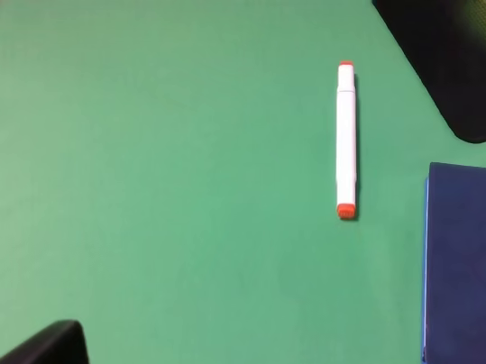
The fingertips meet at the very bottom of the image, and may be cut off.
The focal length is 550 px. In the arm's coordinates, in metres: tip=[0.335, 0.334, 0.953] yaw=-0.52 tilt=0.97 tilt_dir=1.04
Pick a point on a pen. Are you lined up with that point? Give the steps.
Pen: pixel (347, 141)
Where the gripper would land if it went straight down: below the picture
Offset right in the picture ≈ 0.043 m
Offset up in the picture ≈ 0.241 m
Picture right, in the arm's axes = (cos(yaw), sin(yaw)) = (cos(-0.52), sin(-0.52)) = (0.868, -0.497)
Picture up, in the arm's axes = (-sin(yaw), cos(yaw)) = (0.497, 0.868)
Move = offset right × picture right + offset up × picture up = 0.043 × (0.868, -0.497) + 0.241 × (0.497, 0.868) = (0.157, 0.188) m
New position = tip + move = (0.335, 0.334) + (0.157, 0.188) = (0.492, 0.522) m
Distance to move = √(0.157² + 0.188²) = 0.245 m
Lined up (within 0.02 m)? 0.245 ≥ 0.02, so no
